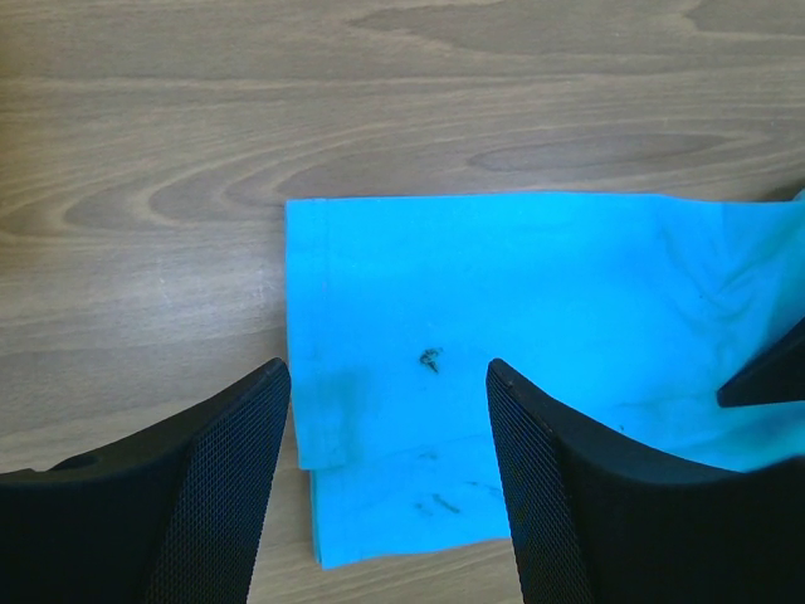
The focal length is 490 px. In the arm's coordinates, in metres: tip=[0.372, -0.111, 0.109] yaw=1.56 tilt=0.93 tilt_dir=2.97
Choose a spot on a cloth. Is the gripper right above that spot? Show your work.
Cloth: pixel (627, 302)
Spot straight below the gripper: (355, 354)
Error right in the image ≈ 0.145 m
Error up in the image ≈ 0.025 m
Image right, in the arm's axes = (cos(yaw), sin(yaw)) = (cos(1.56), sin(1.56)) = (0.011, 1.000)
Image up, in the arm's axes = (-sin(yaw), cos(yaw)) = (-1.000, 0.011)
Move = error right · image right + error up · image up = 0.145 · (0.011, 1.000) + 0.025 · (-1.000, 0.011) = (-0.023, 0.145) m
Goal = tip + move = (0.372, -0.111) + (-0.023, 0.145) = (0.349, 0.034) m
Distance to move = √((-0.023)² + 0.145²) = 0.147 m
Lined up (within 0.02 m)? 0.147 ≥ 0.02, so no
